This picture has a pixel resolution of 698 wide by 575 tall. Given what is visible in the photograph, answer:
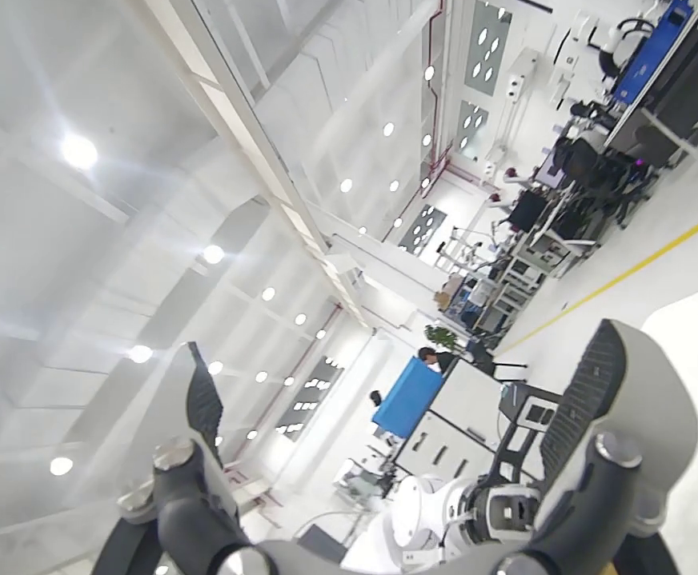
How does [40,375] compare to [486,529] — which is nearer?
[486,529]

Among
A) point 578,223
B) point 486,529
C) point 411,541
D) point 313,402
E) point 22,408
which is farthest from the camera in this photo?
point 313,402

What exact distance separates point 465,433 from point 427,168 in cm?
588.4

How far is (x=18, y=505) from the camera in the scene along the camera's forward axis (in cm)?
335.7

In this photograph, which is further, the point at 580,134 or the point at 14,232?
the point at 580,134

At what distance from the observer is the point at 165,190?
11.566 ft

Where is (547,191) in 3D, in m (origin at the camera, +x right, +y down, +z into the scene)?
(2.545, -1.244, 4.780)

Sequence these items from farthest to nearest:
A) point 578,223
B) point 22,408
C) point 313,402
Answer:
point 313,402 > point 578,223 > point 22,408

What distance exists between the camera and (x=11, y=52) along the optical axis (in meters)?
2.332

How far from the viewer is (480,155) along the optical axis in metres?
6.719

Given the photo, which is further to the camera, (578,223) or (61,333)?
(578,223)

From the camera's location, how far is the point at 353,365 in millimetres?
6307

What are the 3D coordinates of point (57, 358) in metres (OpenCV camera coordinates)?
(-2.551, 0.607, 3.238)

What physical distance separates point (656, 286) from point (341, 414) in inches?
188.27

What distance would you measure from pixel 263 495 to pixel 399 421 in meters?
4.854

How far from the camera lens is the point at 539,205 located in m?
4.453

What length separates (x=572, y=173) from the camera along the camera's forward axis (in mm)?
3832

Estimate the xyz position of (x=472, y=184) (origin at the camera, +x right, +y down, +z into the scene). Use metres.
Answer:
(2.191, -1.836, 6.704)

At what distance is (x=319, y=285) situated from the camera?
6344 millimetres

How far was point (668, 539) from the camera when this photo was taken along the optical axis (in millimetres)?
308

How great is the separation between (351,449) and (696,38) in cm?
585.3

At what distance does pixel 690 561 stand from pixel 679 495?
7.3 cm

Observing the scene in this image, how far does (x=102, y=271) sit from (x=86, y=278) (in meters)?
0.134
